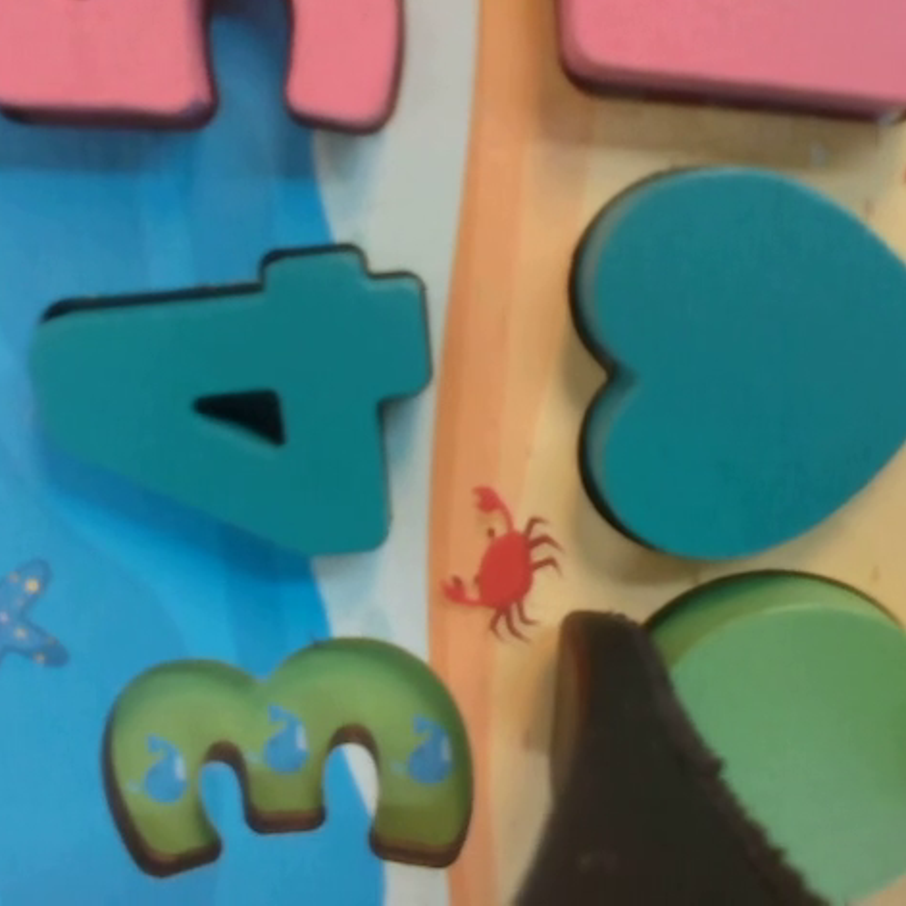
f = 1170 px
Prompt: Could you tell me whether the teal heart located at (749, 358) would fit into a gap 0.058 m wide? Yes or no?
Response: yes

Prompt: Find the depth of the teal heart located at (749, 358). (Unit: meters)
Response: 0.111

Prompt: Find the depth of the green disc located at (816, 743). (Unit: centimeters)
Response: 11.8

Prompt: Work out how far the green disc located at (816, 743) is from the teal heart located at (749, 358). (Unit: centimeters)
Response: 4.0

